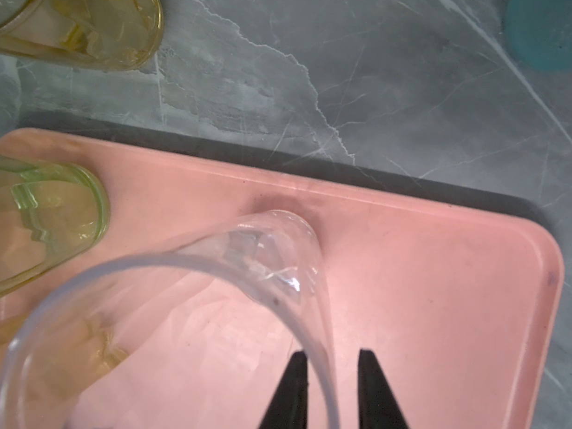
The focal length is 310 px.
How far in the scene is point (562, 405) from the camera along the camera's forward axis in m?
0.207

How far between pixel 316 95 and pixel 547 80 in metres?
0.150

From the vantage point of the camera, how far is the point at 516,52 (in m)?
0.175

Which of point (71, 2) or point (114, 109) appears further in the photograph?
point (114, 109)

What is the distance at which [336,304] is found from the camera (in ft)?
0.718

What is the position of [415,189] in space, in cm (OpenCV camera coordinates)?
(8.8, -1.6, 20.0)

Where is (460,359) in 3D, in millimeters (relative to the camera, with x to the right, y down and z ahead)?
(122, 94, 210)

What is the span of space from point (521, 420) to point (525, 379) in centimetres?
2.6

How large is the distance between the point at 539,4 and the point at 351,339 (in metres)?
0.220

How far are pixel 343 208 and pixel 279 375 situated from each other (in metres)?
0.108

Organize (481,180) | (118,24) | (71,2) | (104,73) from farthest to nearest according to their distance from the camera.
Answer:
(104,73) → (481,180) → (118,24) → (71,2)

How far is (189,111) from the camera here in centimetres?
21.7

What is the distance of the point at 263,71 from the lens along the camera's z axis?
205 mm

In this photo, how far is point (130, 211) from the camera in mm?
232

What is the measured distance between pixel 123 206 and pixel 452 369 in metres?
0.250

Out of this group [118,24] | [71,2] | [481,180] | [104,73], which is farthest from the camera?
[104,73]

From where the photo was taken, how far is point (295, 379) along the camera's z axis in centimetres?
8.3

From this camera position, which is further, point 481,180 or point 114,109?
point 114,109

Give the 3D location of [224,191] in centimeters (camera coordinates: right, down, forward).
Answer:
(-3.9, -1.5, 21.9)

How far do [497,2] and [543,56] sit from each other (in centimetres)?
4.7

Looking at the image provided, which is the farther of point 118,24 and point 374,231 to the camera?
point 374,231

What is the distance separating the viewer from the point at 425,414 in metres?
0.221

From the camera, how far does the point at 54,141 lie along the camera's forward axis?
0.751 ft
